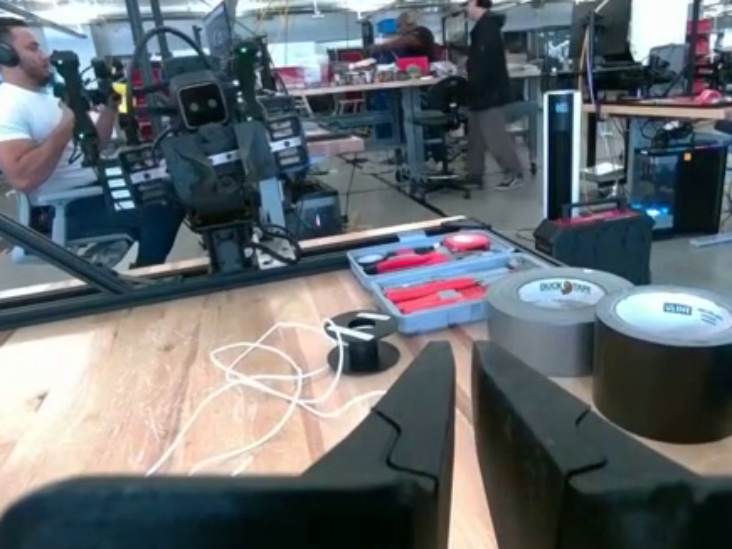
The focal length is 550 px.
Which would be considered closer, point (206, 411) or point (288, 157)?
point (206, 411)

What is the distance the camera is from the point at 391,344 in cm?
53.3

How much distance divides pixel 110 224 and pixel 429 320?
2.20m

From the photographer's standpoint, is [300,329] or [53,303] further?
[53,303]

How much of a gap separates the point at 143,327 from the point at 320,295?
0.687 ft

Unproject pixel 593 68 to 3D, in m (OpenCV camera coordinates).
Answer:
(1.547, -1.402, 3.562)

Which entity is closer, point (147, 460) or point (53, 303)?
point (147, 460)

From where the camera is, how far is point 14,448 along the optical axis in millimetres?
448

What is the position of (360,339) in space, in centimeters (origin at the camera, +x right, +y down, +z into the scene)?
(-0.3, 5.9, 49.3)

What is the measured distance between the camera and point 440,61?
4.57m

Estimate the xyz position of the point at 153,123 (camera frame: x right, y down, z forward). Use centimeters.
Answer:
(-21.7, -15.5, 58.0)

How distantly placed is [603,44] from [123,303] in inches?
150.81

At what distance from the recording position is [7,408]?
0.52 metres

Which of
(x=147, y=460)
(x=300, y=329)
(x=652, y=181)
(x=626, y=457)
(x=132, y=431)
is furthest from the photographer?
(x=652, y=181)

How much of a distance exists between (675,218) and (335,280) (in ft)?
10.53

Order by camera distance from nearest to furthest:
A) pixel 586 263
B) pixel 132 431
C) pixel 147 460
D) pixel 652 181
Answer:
pixel 147 460 → pixel 132 431 → pixel 586 263 → pixel 652 181

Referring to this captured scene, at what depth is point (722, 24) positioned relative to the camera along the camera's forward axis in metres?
3.91

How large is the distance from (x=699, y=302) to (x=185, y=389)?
436mm

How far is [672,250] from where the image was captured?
300.7 centimetres

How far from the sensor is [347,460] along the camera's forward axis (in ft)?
0.20

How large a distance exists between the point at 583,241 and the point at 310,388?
2.11 meters

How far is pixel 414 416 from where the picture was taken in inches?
2.80

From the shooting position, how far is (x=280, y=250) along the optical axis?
78.7 centimetres
